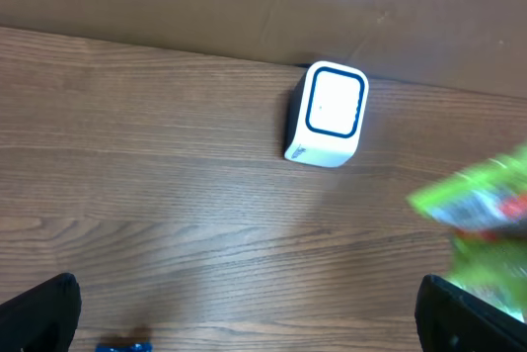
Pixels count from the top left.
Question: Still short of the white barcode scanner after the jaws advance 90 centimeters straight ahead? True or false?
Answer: False

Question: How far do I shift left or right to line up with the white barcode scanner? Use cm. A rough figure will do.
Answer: right by 11

